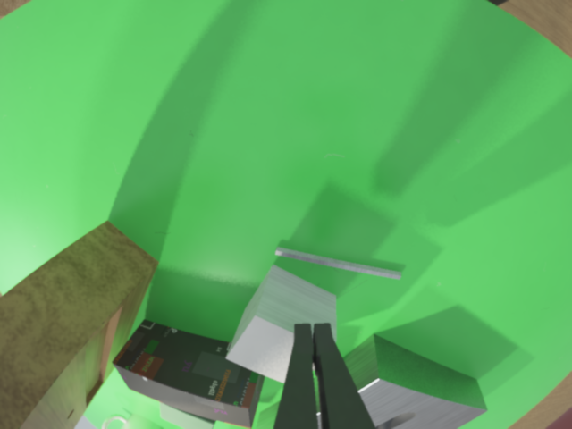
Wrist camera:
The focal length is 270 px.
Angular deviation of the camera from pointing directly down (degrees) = 24
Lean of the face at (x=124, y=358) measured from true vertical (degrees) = 0
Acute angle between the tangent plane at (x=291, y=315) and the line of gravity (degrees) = 0
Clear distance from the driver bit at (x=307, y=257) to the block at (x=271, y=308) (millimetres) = 9
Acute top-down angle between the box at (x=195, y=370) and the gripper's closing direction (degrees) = 3
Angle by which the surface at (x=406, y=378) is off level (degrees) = 90
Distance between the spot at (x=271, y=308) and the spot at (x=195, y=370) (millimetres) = 96
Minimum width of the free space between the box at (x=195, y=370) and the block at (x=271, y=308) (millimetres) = 31
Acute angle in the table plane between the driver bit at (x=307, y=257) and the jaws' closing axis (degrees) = 10
